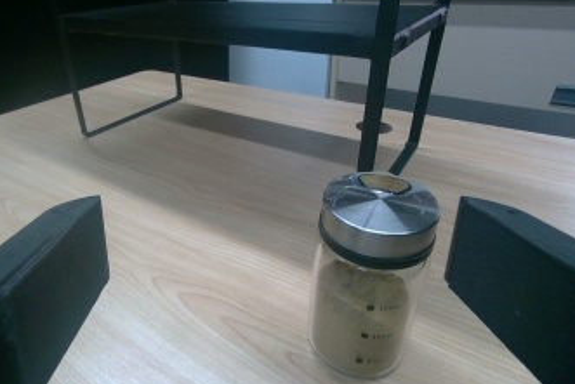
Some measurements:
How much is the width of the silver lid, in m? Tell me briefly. Probably around 0.06 meters.
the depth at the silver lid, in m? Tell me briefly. The camera is 0.20 meters from the silver lid.
